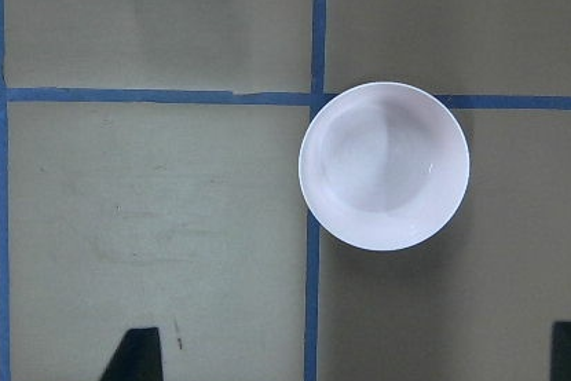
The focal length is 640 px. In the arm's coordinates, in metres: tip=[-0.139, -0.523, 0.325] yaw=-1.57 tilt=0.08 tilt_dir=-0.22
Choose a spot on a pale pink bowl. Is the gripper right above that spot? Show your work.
Pale pink bowl: at (384, 165)
Where the gripper would land: (315, 171)
Gap right in the image ~ 0.054 m
Gap up in the image ~ 0.002 m
Image right, in the arm's axes = (cos(yaw), sin(yaw)) = (cos(-1.57), sin(-1.57)) = (0.001, -1.000)
Image up, in the arm's axes = (-sin(yaw), cos(yaw)) = (1.000, 0.001)
Move = gap right * image right + gap up * image up = 0.054 * (0.001, -1.000) + 0.002 * (1.000, 0.001) = (0.002, -0.054) m
Target = tip + move = (-0.139, -0.523) + (0.002, -0.054) = (-0.137, -0.577) m
Distance to move = sqrt(0.002**2 + (-0.054)**2) = 0.054 m
Lined up (within 0.02 m)? 0.054 >= 0.02, so no
